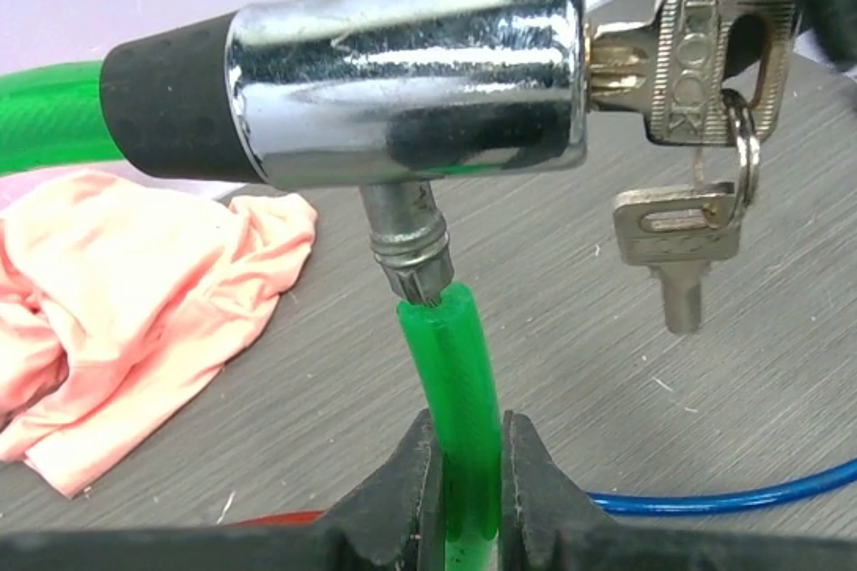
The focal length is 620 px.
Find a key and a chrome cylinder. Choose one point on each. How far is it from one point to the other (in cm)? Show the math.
Key: at (673, 228), depth ≈ 8.5 cm
Chrome cylinder: at (442, 79), depth ≈ 6.4 cm
Difference across the image ≈ 3.3 cm
Depth difference = 8.5 - 6.4 = 2.1 cm
Total distance = √(difference across the image² + depth difference²) = √(3.3² + 2.1²) = 3.9 cm
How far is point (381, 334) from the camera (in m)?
0.491
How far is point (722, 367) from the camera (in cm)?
42.8
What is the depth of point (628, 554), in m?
0.036
